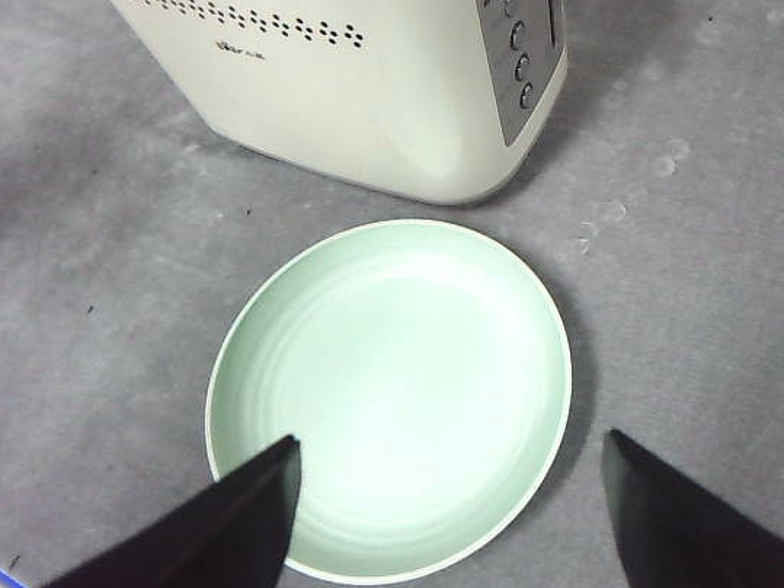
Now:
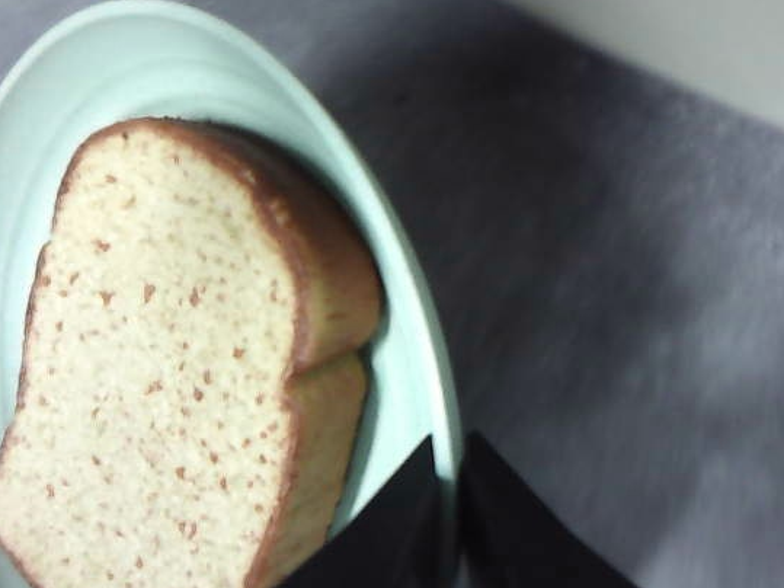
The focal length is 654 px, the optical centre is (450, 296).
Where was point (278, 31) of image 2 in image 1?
[180, 186]
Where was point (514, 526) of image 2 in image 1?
on the gripper
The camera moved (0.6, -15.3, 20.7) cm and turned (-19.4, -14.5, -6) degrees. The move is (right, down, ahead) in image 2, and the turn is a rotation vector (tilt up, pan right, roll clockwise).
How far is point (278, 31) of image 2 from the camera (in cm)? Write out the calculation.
Same point in image 1: (180, 186)
Lens distortion: small
Without the rotation = (180, 186) rotated by (19.4, 14.5, 6) degrees = (364, -71)
Disparity in y = -71 - 31 = -102 px
Pixels from centre = -71 - 296 = -367 px
Depth = (focal length * move down - pixels from centre * move ahead) / disparity = (654 * (-15.3) - (-367) * 20.7) / (-102) = (-10006.2 - (-7596.9)) / (-102) = -2409.3 / (-102) = 23.6 cm
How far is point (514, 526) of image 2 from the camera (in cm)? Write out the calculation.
Same point in image 1: it moves with the camera, so can't triangulate
Estimated depth ≈ 8.6 cm
